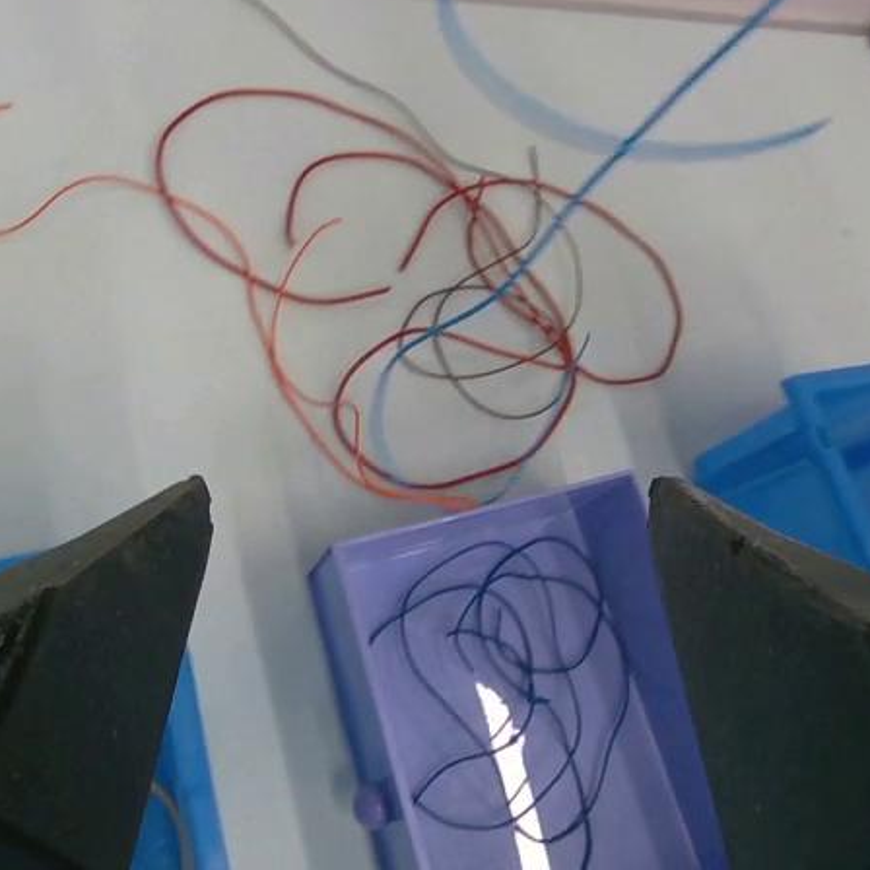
[INFO] lateral correction for the purple plastic bin @ (653,816): 5 inches right
[INFO] the purple plastic bin @ (653,816) camera range: 16 inches
